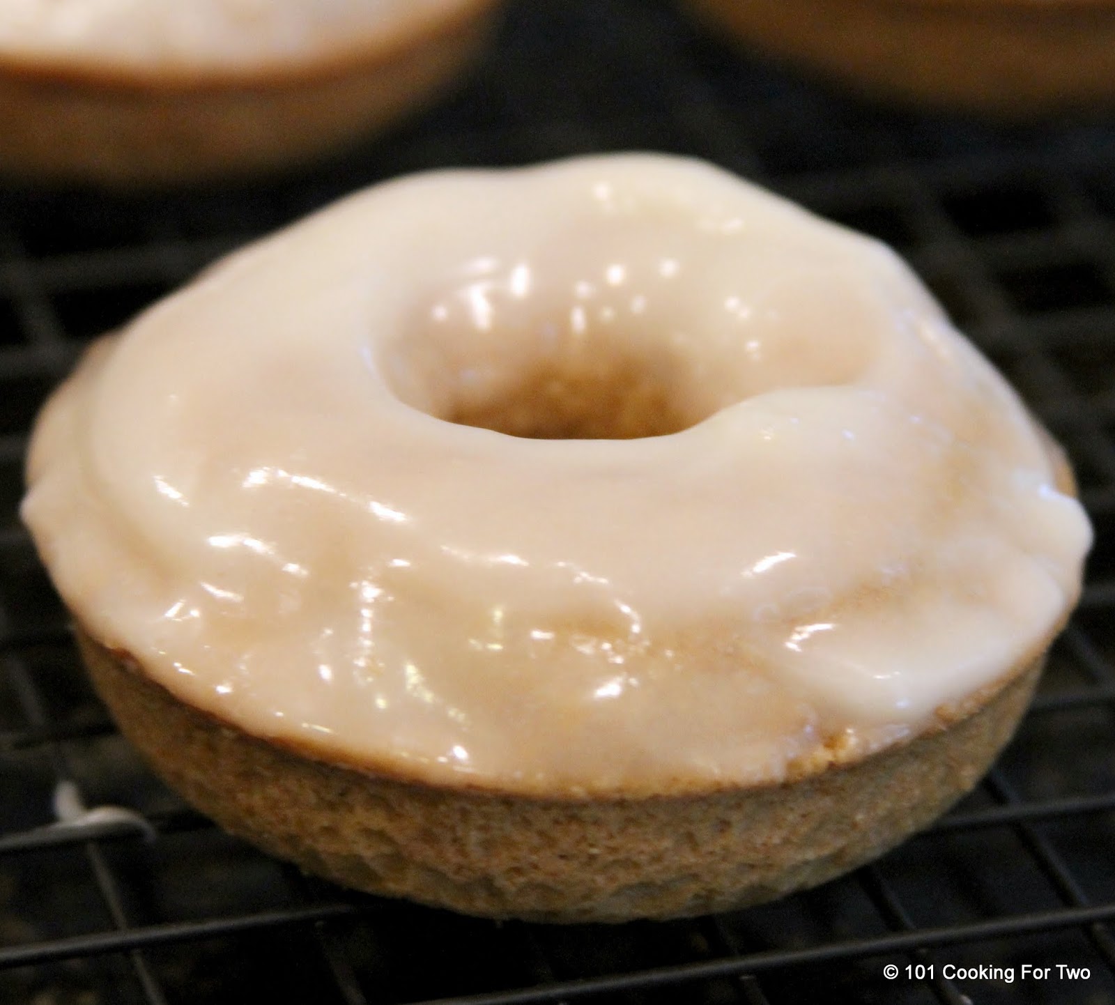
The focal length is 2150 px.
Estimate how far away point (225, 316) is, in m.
0.183
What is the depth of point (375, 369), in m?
0.179
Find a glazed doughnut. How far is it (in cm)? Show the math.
Location: (562, 546)
Opposite edges: (24, 514), (1077, 569)
Apparent size = sqrt((1077 - 24)^2 + (569 - 514)^2) = 1054 px
Real size ≈ 8.2 cm
Depth = focal length * real size / apparent size = 2150 * 8.2 / 1054 = 16.7 cm
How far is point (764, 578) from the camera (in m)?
0.163
